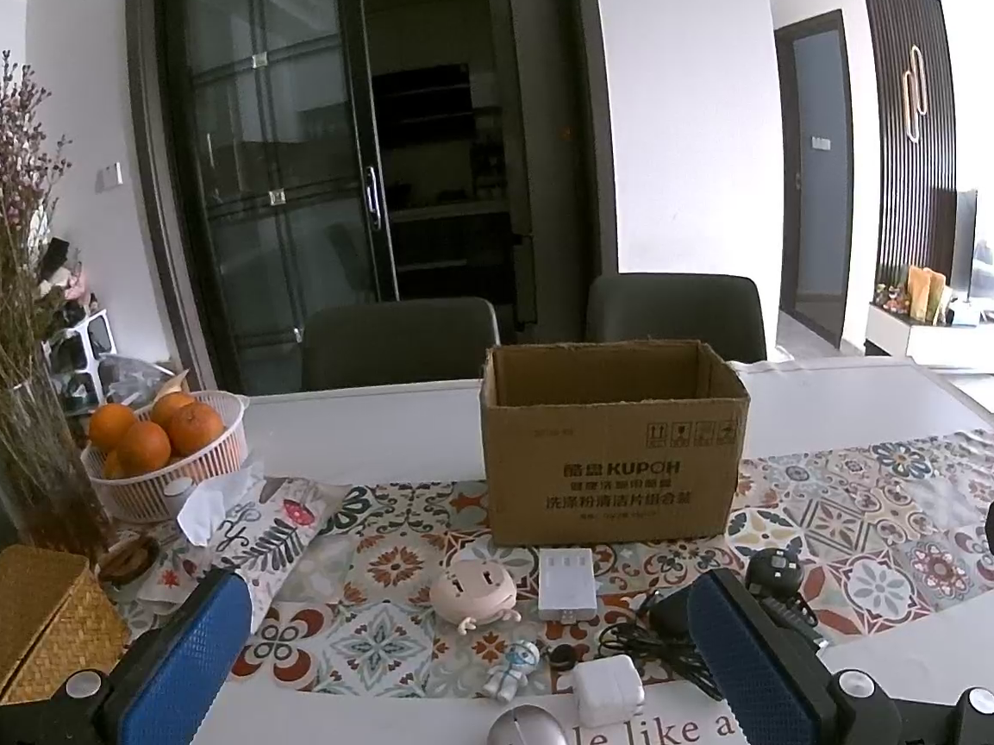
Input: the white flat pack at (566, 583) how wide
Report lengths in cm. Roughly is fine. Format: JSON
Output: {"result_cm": 5}
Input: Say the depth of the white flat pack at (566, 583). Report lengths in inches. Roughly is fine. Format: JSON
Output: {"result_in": 17}
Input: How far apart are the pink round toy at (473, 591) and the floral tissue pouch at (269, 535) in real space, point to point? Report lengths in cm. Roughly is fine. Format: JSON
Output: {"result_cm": 20}
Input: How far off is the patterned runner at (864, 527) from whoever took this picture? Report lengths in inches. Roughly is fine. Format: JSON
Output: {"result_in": 17}
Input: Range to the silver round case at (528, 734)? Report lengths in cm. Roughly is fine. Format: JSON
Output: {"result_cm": 30}
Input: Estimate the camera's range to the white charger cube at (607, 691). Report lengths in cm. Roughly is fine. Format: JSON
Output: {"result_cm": 32}
